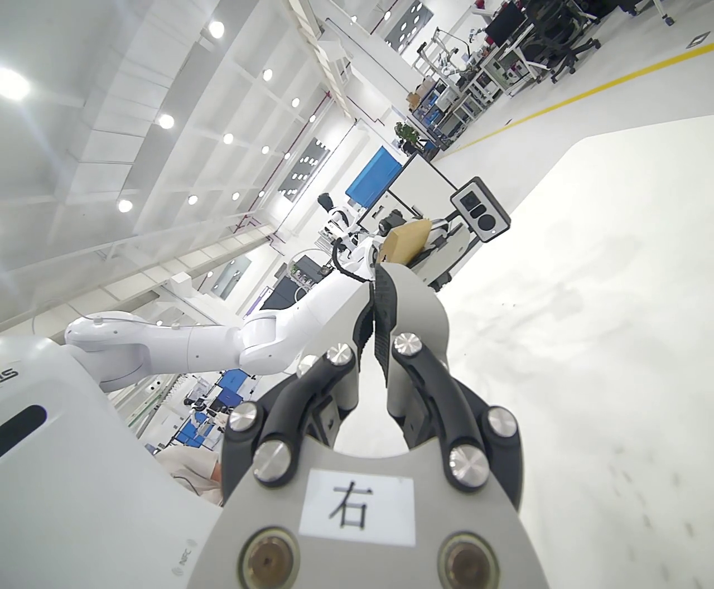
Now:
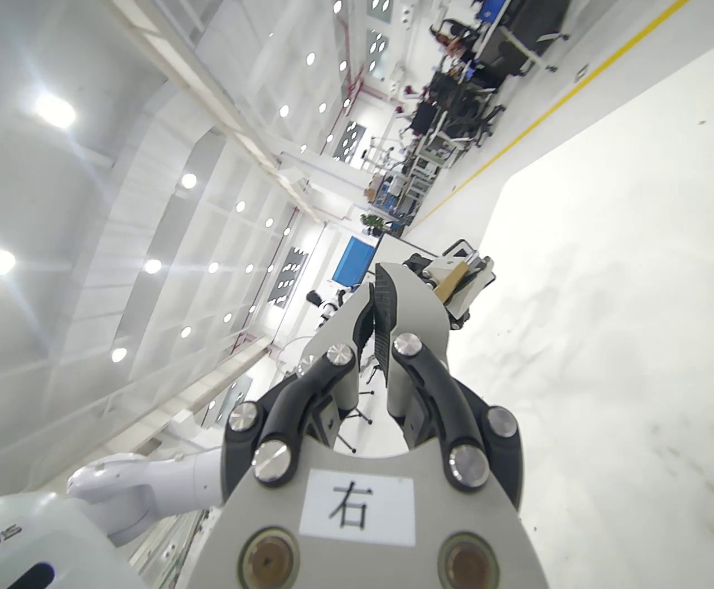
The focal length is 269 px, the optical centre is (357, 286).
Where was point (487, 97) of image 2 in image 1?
[585, 24]
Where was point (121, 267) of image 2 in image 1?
[132, 115]
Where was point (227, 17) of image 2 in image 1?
out of view
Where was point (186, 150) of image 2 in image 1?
out of view
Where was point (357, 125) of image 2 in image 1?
[423, 7]
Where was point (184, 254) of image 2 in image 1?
[199, 116]
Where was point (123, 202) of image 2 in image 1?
[141, 38]
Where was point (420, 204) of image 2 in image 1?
[464, 129]
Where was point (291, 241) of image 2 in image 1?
[315, 131]
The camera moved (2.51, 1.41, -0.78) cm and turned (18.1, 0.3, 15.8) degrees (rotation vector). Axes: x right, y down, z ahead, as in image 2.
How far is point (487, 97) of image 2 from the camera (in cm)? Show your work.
Match in image 1: (585, 24)
Lens distortion: too large to triangulate
Depth ≈ 403.1 cm
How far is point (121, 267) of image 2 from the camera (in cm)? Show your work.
Match in image 1: (132, 115)
Lens distortion: too large to triangulate
Depth ≈ 296.8 cm
